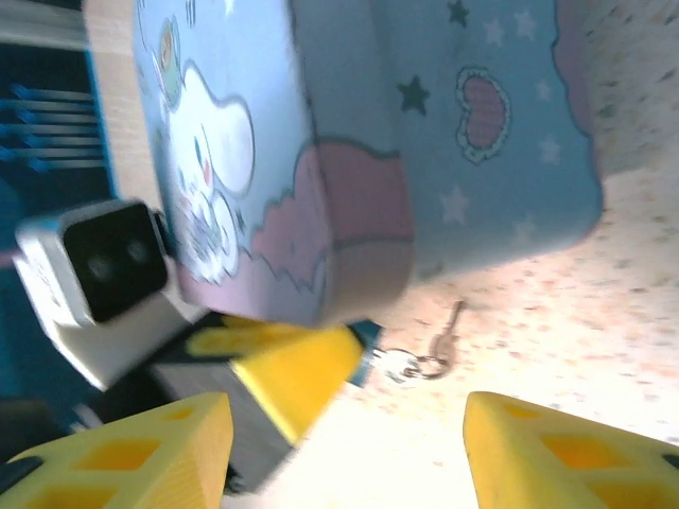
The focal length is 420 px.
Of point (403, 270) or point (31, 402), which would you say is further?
point (31, 402)

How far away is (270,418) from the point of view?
131 mm

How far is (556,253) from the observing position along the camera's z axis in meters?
0.132

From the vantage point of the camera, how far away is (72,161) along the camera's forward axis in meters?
0.662

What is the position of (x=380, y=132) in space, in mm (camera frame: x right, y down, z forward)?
(7, -21, 70)

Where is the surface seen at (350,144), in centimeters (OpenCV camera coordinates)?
(0.2, -1.8, 6.6)

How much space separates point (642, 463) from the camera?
0.061 metres

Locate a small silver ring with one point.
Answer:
(408, 366)

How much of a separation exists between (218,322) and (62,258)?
6.0cm

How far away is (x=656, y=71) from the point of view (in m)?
0.105

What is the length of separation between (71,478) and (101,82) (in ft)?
2.243

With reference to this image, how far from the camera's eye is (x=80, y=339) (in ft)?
0.528

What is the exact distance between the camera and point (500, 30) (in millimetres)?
86

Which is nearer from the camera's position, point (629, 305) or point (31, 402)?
point (629, 305)

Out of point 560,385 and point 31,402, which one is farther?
point 31,402

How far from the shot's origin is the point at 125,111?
51.7 centimetres

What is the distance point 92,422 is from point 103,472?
0.099 m

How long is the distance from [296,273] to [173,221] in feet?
0.362
